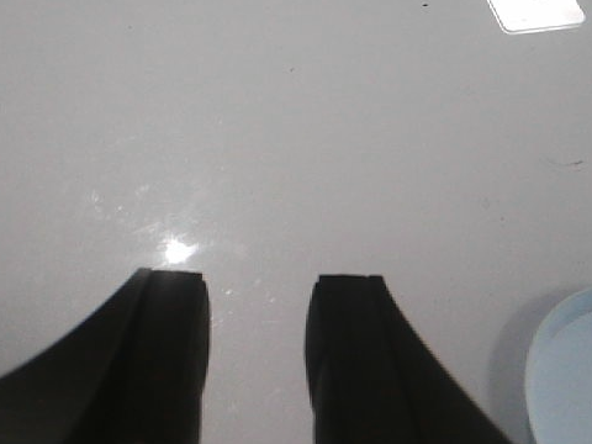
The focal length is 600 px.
Let me know the depth of pixel [280, 125]. Report lengths in meters. Just the number.
0.538

Compute the depth of pixel [389, 4] in camera coordinates. Report lengths in meters. Just the number.
0.623

What's the depth of pixel [284, 225] in this frame? Report lengths in meters. Just the number.
0.487

What's the z-distance of pixel [508, 375] from the camera? Report lengths in meters. Just the number.
0.433

farther from camera: pixel [359, 381] or pixel [252, 287]?
pixel [252, 287]

how far is it pixel [252, 287] to pixel [389, 4]
Report lengths in meters. Just the number.
0.347

Can you tell how far pixel [133, 342] is from the camera? Report lengths in meters. Just the number.
0.095

